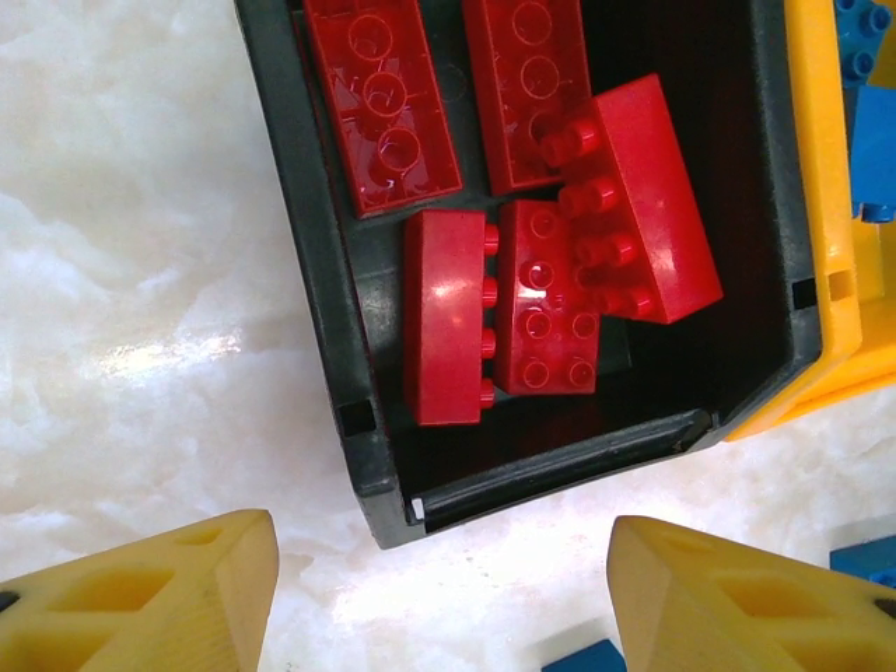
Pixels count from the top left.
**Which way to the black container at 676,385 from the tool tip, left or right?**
Right.

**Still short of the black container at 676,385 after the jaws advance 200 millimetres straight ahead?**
No.

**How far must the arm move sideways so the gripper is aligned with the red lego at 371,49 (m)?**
0.021 metres left.

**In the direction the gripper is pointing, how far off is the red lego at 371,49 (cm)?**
Roughly 11.0 centimetres.

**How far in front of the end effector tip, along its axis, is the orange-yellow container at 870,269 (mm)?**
Roughly 151 millimetres.

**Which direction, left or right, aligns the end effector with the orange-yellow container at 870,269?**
Right.

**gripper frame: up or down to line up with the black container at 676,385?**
Down.

